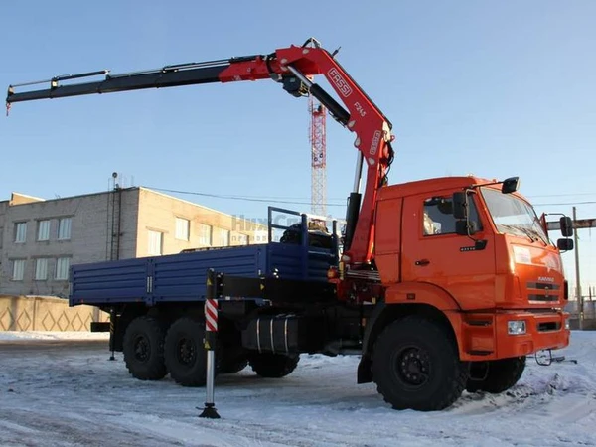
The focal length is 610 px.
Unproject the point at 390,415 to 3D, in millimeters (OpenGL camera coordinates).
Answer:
(1191, -2464, -7777)

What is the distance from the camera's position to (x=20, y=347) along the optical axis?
2283cm

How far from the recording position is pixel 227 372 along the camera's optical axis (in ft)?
41.1

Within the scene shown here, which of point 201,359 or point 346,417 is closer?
point 346,417

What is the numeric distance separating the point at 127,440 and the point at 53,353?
48.2 ft

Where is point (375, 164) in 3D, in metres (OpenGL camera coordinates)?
(1.27, 0.97, -9.91)

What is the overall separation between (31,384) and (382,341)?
694 centimetres

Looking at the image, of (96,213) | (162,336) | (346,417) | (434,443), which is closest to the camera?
(434,443)

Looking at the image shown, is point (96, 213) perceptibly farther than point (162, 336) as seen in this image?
Yes

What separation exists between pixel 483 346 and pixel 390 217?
229cm

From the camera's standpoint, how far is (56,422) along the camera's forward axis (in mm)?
7363

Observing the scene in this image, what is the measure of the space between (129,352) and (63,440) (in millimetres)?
6462

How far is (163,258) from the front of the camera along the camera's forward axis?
1199 centimetres

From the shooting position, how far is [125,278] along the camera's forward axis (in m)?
12.8

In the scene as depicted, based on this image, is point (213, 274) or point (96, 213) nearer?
point (213, 274)

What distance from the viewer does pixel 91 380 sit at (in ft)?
39.6

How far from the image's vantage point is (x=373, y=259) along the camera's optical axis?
30.7 ft

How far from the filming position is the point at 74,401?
9250mm

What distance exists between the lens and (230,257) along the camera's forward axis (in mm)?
10609

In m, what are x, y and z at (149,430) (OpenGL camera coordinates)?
(-1.68, -2.35, -6.88)

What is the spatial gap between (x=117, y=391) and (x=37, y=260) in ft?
138

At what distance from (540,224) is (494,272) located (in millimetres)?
1929

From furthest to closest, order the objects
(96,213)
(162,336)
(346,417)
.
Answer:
(96,213), (162,336), (346,417)
